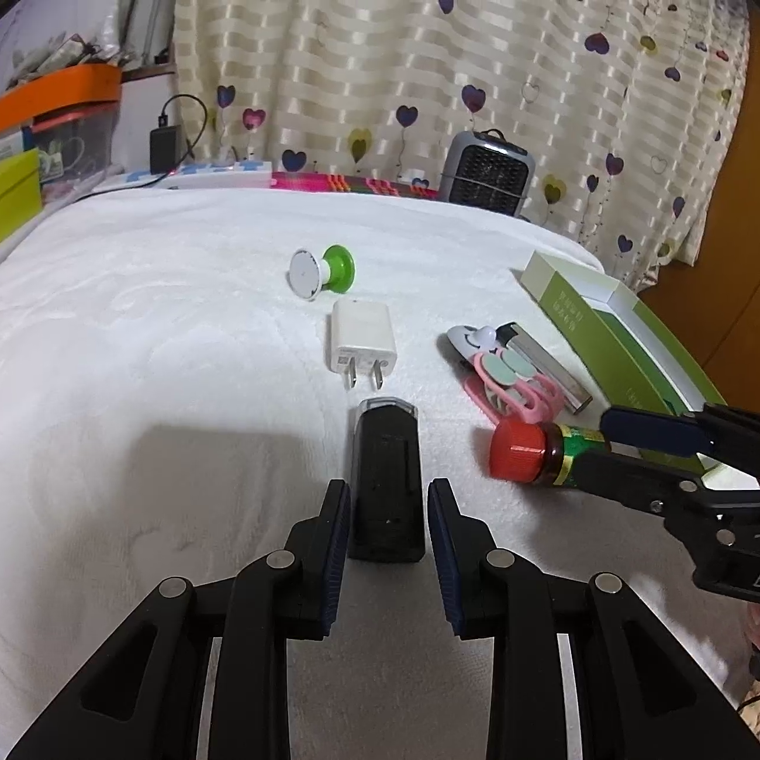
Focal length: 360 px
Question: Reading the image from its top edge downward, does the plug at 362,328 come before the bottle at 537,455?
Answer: Yes.

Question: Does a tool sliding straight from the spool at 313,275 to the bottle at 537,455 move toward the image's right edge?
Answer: Yes.

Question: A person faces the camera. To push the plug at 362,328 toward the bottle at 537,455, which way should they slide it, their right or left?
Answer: Left.

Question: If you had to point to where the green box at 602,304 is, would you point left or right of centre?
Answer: Right.

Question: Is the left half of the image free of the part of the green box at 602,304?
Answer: Yes.

